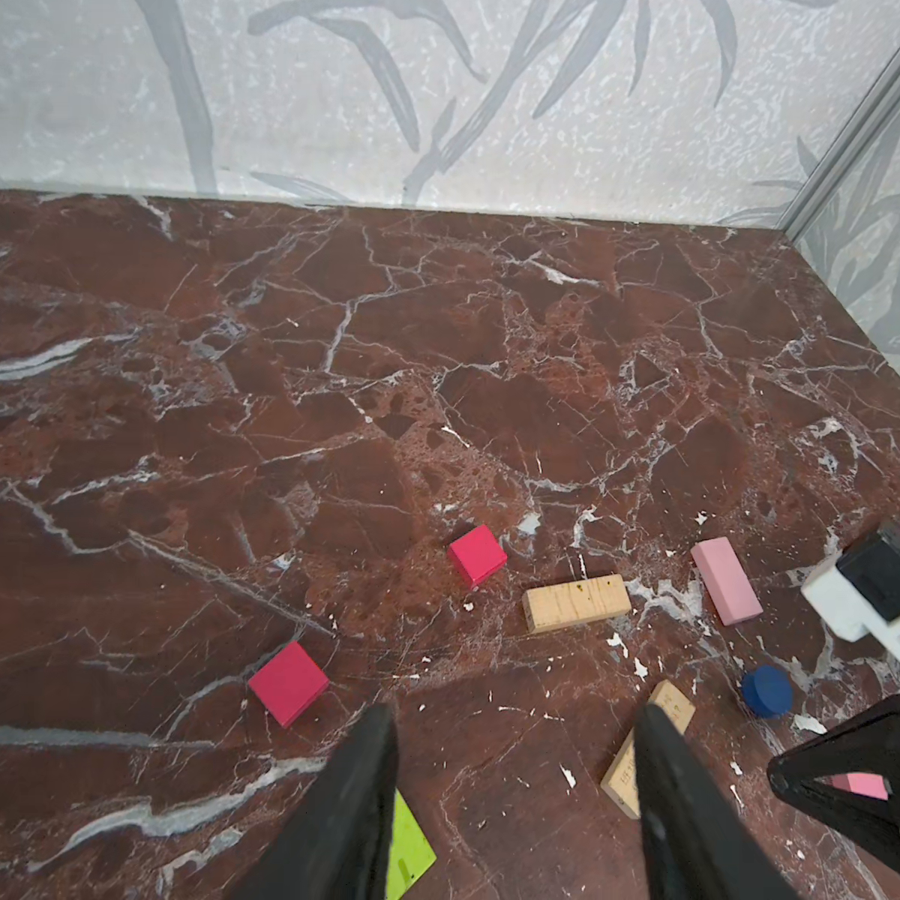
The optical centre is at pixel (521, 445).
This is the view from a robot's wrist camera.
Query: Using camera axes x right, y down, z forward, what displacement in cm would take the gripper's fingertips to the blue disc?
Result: 17.3, 10.8, 26.0
